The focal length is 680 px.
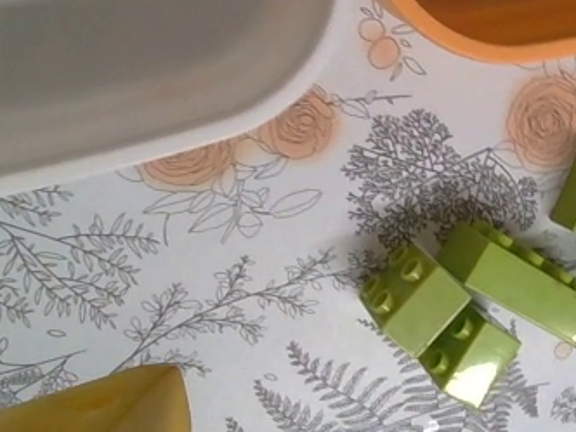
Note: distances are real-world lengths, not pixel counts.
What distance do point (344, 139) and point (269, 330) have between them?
0.262 feet

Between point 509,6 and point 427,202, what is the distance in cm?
8.4

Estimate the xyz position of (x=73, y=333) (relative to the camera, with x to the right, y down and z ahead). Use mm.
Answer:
(-76, 42, 264)

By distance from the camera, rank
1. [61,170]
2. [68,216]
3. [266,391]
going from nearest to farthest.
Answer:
[61,170] → [68,216] → [266,391]

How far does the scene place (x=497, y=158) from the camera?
269 millimetres

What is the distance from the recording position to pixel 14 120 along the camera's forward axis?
0.241 metres

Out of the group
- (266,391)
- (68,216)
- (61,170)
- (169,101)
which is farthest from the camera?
(266,391)

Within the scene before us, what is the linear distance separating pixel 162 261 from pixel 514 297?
132 millimetres

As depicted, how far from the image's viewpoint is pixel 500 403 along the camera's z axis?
0.297 m

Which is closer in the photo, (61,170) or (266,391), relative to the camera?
(61,170)

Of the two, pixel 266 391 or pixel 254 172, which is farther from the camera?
pixel 266 391

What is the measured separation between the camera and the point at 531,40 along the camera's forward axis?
0.199 metres

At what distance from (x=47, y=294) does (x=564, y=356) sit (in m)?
0.214

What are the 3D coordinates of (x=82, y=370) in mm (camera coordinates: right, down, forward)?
(-73, 55, 267)

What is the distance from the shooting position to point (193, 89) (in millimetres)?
240

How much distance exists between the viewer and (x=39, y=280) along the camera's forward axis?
25.7 centimetres

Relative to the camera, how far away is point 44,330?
0.262 metres

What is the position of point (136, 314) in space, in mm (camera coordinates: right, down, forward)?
(-54, 36, 265)

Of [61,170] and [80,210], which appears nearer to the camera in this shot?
[61,170]

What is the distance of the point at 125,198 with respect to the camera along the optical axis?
0.254 metres

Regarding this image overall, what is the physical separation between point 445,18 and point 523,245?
0.338 ft

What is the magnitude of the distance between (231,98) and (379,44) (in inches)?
2.94

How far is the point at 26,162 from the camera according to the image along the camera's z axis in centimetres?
19.4
